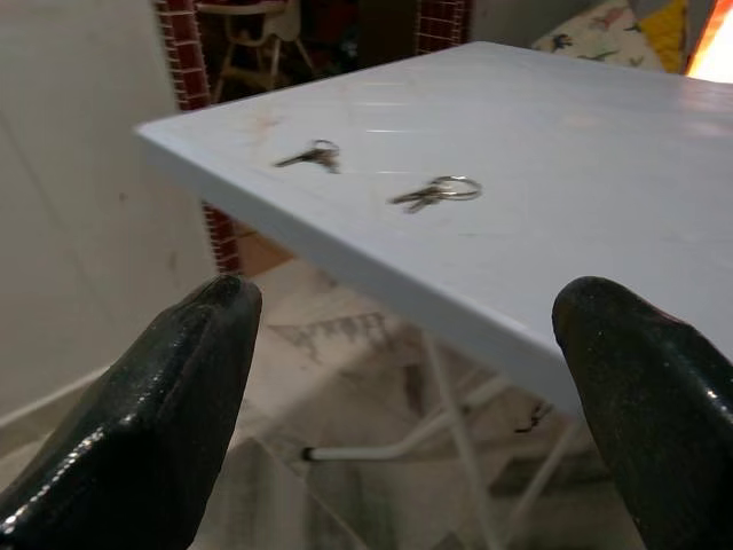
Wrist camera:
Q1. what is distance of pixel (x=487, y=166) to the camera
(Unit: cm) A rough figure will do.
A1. 43 centimeters.

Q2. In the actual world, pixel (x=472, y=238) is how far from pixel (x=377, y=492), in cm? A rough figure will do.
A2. 73 centimeters.

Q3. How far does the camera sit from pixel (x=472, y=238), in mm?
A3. 325 millimeters.

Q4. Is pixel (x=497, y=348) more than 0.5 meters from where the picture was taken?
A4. Nope.

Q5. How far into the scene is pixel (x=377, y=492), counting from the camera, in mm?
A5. 896 millimeters.

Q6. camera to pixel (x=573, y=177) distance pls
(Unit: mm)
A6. 411 millimeters.

